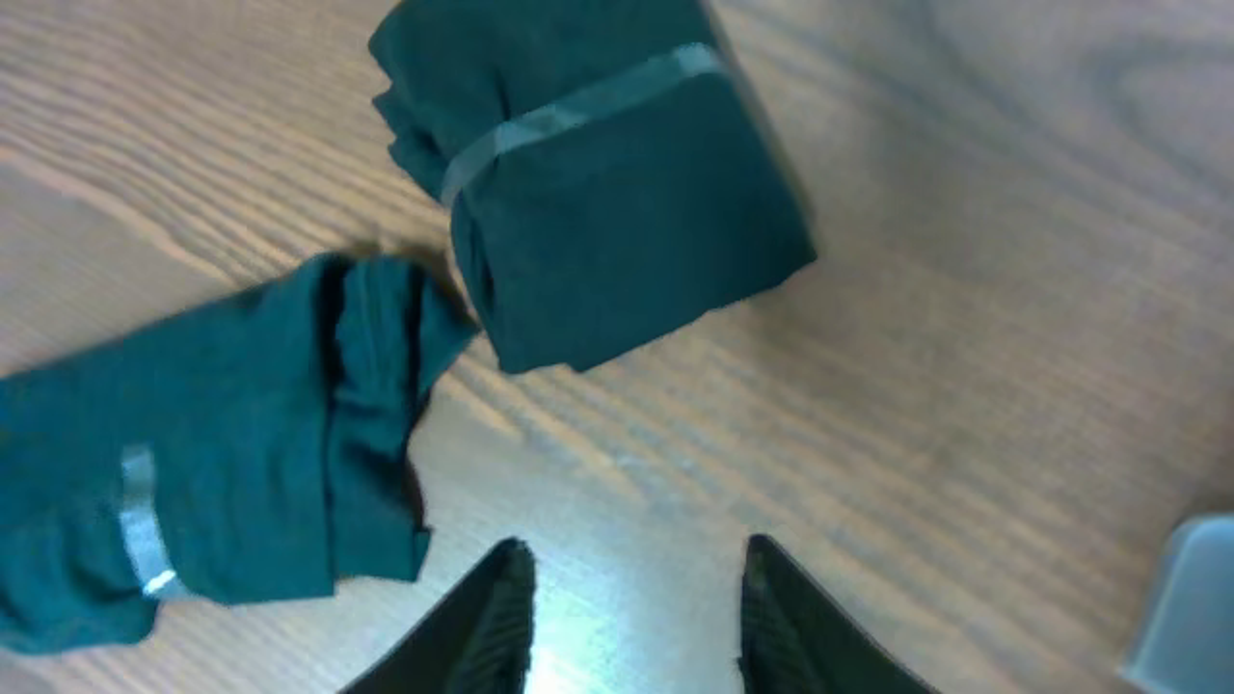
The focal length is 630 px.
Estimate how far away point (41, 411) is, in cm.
25.6
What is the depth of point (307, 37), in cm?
31.0
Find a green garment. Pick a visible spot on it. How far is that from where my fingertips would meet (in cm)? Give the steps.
Where the fingertips would meet: pixel (615, 569), depth ≈ 9.5 cm
Green garment: pixel (263, 394), depth ≈ 24.2 cm
Ahead = object depth - fingertip depth = 24.2 - 9.5 = 14.7 cm
Right of the fingertips ≈ -13.9 cm
Down from the fingertips ≈ -1.6 cm
Total distance = √(ahead² + right² + down²) = √(14.7² + (-13.9)² + (-1.6)²) = 20.3 cm
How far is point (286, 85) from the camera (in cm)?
30.7
